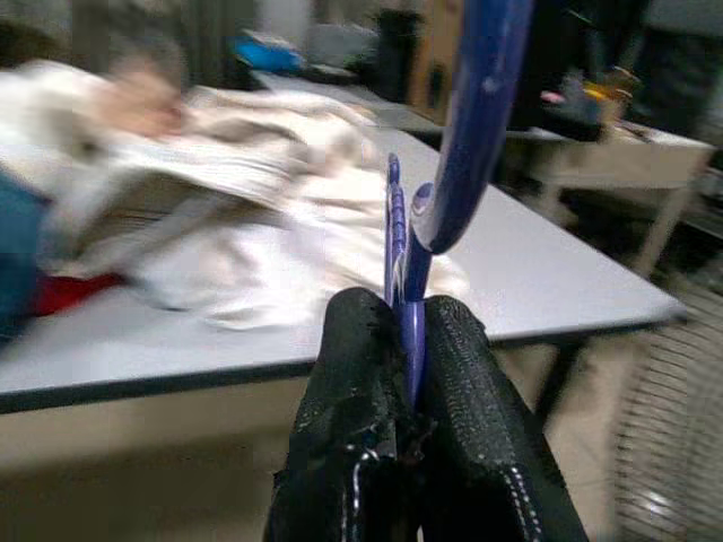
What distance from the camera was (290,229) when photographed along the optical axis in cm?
35.8

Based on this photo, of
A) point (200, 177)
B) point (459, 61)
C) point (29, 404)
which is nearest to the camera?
point (459, 61)

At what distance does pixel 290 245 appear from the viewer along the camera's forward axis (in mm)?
350

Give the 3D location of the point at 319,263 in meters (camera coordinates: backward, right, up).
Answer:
(-0.342, -0.033, 0.006)

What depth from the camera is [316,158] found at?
0.416 meters

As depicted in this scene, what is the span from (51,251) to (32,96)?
15.1 cm

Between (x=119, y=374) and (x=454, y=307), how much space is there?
0.770ft

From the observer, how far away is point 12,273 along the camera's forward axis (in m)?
0.246

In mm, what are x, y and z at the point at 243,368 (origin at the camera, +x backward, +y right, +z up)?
(-271, -71, -58)

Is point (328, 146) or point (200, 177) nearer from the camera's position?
point (200, 177)

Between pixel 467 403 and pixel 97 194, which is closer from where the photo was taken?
pixel 467 403

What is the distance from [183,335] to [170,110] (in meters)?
0.222

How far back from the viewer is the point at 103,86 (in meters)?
0.385

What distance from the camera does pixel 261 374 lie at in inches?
10.83

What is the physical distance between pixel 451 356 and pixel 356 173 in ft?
1.399

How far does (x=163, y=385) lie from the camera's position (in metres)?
0.256

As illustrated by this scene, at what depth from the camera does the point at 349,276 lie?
1.143ft

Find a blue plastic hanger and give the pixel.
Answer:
[453,148]
